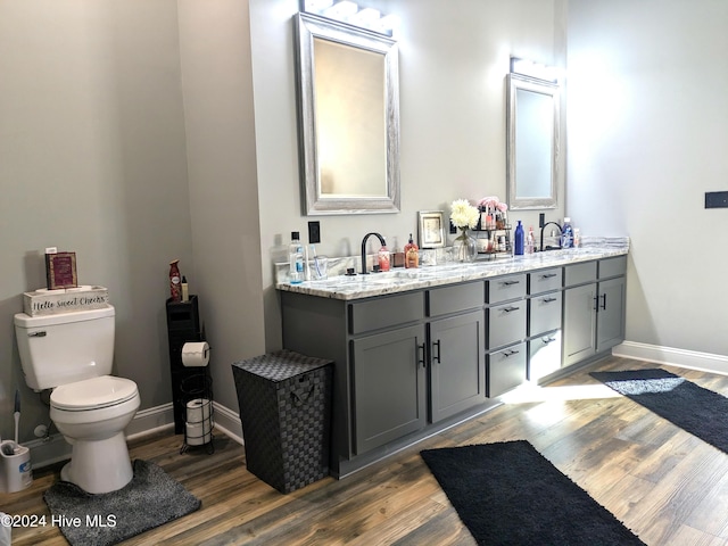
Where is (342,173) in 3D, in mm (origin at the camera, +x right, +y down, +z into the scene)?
(-113, -535, 2869)

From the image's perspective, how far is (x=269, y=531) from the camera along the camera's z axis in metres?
1.99

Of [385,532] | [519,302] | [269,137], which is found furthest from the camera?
[519,302]

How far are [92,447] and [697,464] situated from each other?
8.77ft

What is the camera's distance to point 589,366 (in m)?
3.89

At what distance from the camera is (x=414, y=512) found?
209cm

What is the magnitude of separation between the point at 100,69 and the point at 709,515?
3.34m

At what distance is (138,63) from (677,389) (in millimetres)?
3699

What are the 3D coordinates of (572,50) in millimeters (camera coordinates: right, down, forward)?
(1681, -1791, 4301)

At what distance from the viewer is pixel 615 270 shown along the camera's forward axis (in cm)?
397

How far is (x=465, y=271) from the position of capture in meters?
2.92

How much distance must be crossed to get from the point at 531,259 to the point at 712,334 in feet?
4.78

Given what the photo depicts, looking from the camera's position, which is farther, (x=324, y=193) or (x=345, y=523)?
(x=324, y=193)

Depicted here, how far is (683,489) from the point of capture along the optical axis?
221 cm

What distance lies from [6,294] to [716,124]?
4296mm

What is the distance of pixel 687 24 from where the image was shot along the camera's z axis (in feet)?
12.0

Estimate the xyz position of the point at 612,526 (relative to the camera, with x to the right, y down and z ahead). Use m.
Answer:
(0.91, 0.93, 1.96)

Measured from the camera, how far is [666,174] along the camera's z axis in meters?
3.82

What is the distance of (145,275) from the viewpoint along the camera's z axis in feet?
9.53

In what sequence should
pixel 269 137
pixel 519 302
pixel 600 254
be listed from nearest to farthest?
pixel 269 137
pixel 519 302
pixel 600 254

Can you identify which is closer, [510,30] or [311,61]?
[311,61]

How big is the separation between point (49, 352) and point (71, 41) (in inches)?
58.8
